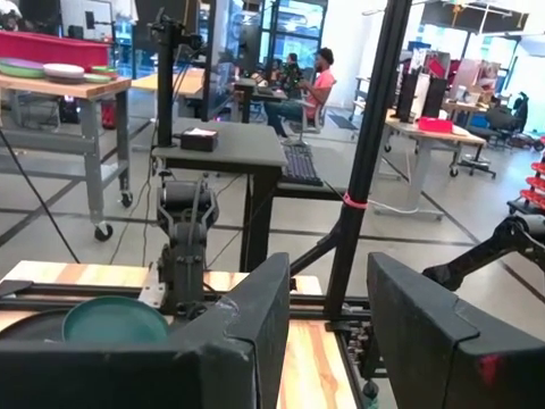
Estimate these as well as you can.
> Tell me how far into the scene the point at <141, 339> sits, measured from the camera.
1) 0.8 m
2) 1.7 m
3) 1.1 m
1)
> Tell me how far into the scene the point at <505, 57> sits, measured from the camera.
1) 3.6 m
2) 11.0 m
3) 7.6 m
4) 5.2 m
4)
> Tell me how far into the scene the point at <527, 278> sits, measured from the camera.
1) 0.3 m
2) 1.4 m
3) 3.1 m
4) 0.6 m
3)
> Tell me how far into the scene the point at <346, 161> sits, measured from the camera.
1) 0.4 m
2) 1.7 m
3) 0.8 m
2)
